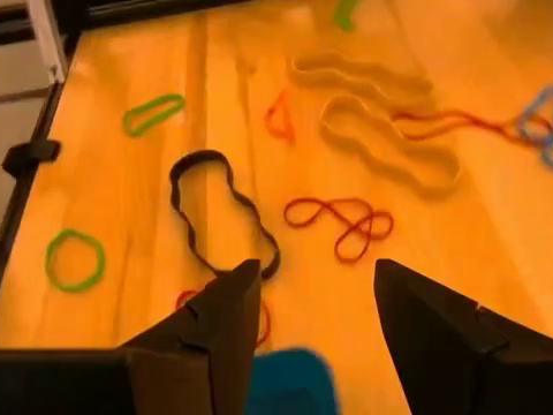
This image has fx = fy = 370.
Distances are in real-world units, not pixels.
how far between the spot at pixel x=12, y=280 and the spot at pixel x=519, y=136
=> 18.5 in
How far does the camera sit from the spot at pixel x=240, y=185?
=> 13.7 in
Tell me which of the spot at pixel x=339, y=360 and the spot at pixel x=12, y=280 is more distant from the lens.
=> the spot at pixel x=12, y=280
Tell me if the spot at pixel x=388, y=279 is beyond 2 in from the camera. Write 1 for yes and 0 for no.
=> 1
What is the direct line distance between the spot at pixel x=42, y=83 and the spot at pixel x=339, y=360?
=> 20.6 in
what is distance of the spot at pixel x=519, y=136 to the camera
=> 13.3 in
